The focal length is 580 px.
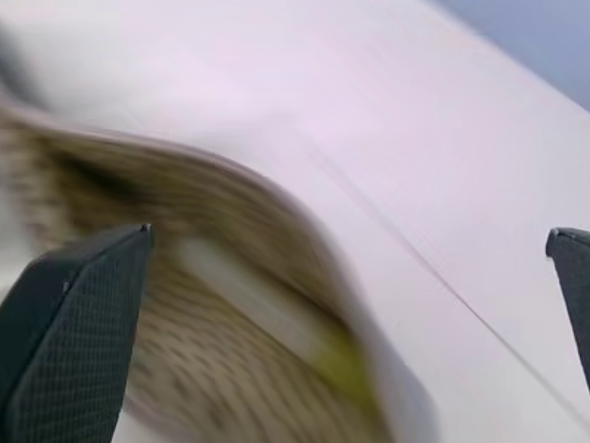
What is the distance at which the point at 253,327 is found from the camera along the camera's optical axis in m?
0.24

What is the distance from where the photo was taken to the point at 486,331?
1.022ft

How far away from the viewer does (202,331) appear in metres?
0.23

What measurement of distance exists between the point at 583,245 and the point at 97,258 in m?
0.07

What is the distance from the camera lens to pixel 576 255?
0.309ft

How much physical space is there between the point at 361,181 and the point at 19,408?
0.34m

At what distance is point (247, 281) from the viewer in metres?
0.24

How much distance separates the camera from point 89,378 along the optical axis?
75 mm

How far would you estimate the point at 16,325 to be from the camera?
0.07 m

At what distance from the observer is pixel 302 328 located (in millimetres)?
238

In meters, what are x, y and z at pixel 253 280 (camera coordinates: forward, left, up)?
(0.243, 0.017, -0.024)

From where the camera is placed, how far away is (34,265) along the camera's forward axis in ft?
0.24

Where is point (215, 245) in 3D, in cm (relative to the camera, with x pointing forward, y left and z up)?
(24.7, 3.4, -1.0)

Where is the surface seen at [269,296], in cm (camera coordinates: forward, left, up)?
(24.2, 1.0, -3.1)
